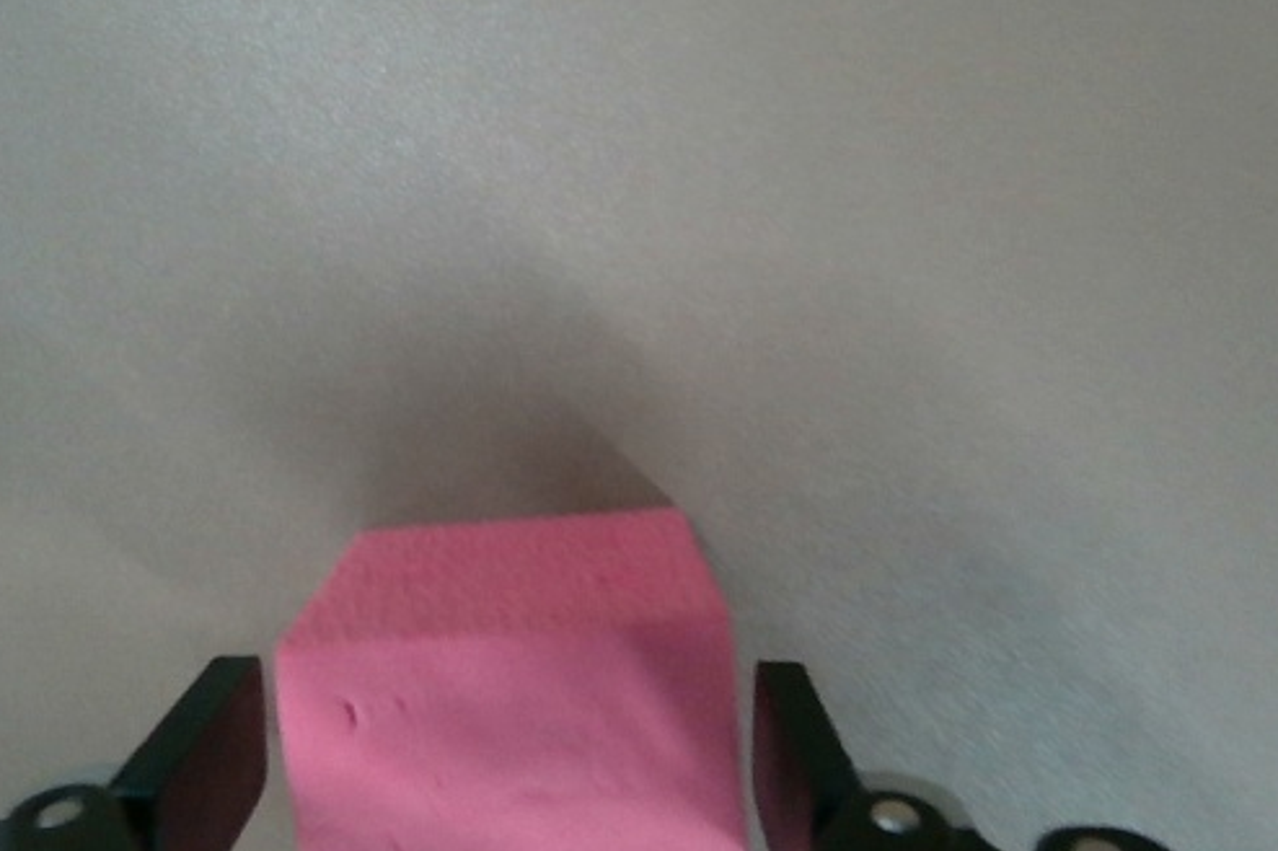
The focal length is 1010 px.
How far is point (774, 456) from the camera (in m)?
0.187
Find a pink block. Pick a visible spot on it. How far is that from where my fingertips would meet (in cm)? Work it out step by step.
Where the fingertips would meet: at (506, 731), depth: about 16.4 cm
Pink block: at (505, 691), depth: about 13.1 cm
Ahead = object depth - fingertip depth = 13.1 - 16.4 = -3.3 cm
Right of the fingertips: about 0.2 cm
Down from the fingertips: about -1.8 cm
Total distance = sqrt(ahead^2 + right^2 + down^2) = sqrt((-3.3)^2 + 0.2^2 + (-1.8)^2) = 3.8 cm
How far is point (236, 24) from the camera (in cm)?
18.0
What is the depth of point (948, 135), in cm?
18.3
